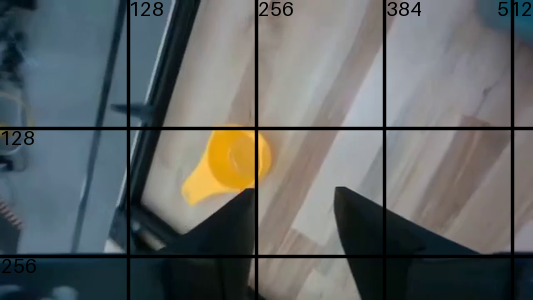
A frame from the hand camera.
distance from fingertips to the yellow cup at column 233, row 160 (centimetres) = 21.4
